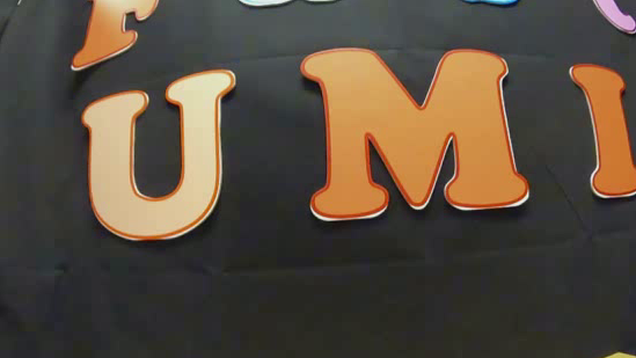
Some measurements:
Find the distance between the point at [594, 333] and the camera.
524 millimeters or so.
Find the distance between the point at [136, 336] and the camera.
540 millimeters or so.
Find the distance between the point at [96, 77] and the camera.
638 millimeters or so.
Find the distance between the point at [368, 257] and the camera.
574 millimeters or so.
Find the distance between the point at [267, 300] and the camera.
563 millimeters or so.
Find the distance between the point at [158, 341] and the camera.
542 millimeters or so.
